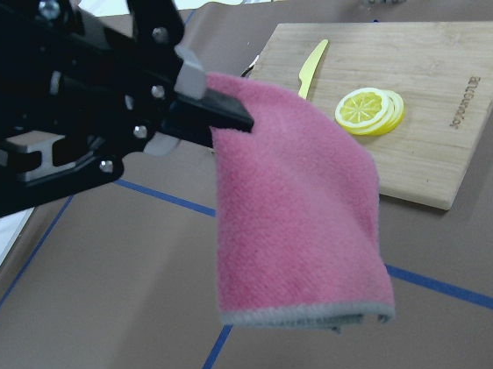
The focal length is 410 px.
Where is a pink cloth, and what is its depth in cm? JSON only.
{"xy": [301, 265], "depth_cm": 14.8}
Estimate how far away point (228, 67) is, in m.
0.671
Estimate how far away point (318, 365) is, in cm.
38.5
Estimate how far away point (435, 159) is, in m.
0.413
